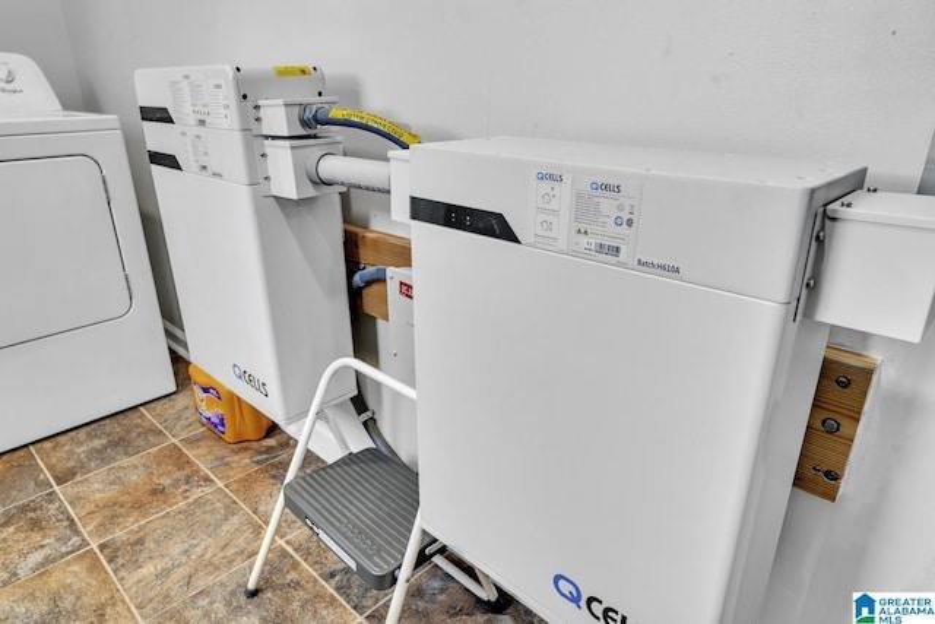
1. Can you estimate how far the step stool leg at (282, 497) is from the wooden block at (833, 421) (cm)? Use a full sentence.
The segment joining the wooden block at (833, 421) and the step stool leg at (282, 497) has a length of 88.8 cm.
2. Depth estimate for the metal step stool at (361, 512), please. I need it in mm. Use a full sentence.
Measured from the camera, the metal step stool at (361, 512) is 1218 mm away.
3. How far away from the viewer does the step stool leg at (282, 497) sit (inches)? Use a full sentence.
The step stool leg at (282, 497) sits 50.1 in from the camera.
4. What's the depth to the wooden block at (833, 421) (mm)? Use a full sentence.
The depth of the wooden block at (833, 421) is 862 mm.
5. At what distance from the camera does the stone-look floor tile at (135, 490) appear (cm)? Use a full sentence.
The stone-look floor tile at (135, 490) has a depth from the camera of 167.2 cm.
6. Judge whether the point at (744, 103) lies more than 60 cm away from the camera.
Yes
